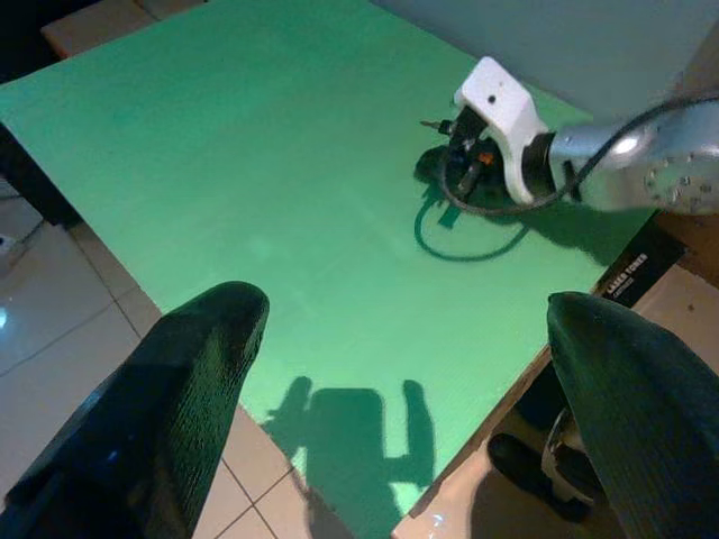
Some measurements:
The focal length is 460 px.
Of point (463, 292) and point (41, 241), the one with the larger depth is point (41, 241).
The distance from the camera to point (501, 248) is 38.8cm.
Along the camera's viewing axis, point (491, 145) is 37.5cm out.
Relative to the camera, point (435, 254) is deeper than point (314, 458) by 8.6cm.
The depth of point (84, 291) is 94.9cm.
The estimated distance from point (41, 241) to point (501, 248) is 103.7cm.
